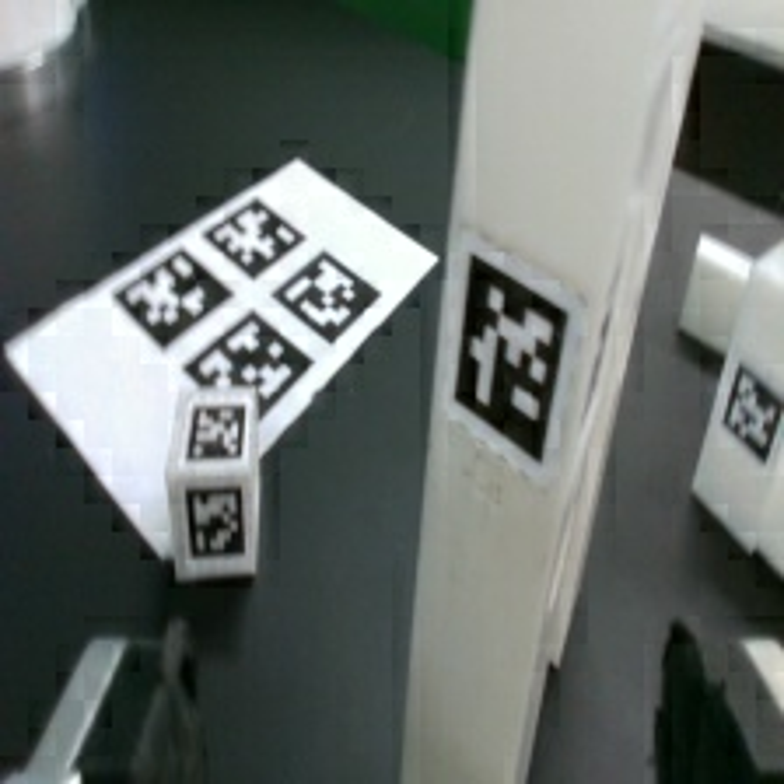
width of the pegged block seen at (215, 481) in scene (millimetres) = 31
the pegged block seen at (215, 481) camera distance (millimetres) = 205
